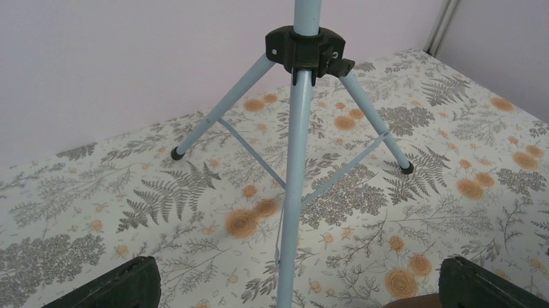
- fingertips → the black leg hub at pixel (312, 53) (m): 0.166
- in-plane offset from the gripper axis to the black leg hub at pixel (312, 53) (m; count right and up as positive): 0.009, 0.053
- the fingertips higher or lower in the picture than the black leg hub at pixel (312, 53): lower
